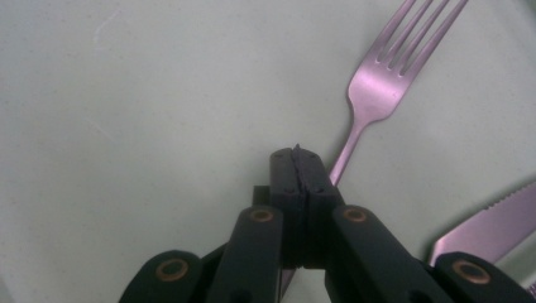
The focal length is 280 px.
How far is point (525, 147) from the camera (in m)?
0.127
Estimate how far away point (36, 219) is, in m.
0.106
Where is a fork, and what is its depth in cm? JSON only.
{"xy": [389, 67], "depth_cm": 12.5}
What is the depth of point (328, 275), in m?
0.074
